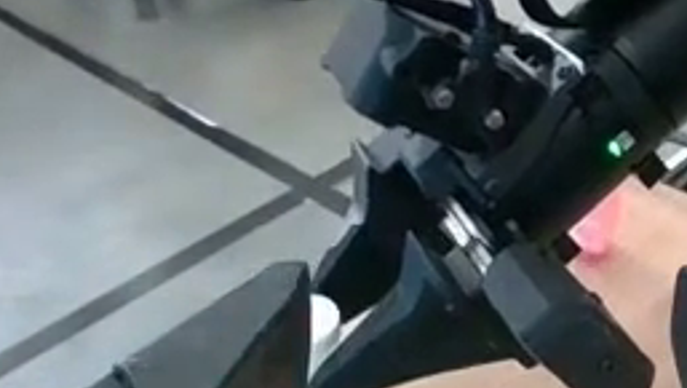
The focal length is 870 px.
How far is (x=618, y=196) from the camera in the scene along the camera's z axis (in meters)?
0.429

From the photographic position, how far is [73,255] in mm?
2133

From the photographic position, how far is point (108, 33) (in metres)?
3.235

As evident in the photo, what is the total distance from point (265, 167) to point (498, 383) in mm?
2034

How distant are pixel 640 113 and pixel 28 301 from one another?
6.394 ft

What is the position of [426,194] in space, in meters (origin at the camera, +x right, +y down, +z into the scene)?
(0.026, 0.000, 0.263)

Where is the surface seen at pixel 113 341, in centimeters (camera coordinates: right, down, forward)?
(-46.9, 30.3, 186.2)

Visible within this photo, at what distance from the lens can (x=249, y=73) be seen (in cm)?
284.8

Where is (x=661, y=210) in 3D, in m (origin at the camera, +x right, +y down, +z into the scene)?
(0.165, 0.008, 0.436)

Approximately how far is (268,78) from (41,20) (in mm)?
1140

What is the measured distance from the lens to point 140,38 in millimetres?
3185

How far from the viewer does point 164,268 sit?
2043 mm

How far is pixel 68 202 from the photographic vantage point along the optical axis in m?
2.328

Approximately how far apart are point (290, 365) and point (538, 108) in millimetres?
167

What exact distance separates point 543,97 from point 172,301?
177.6cm

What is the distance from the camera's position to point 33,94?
2.886m

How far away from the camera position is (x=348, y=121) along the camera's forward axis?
2536 mm
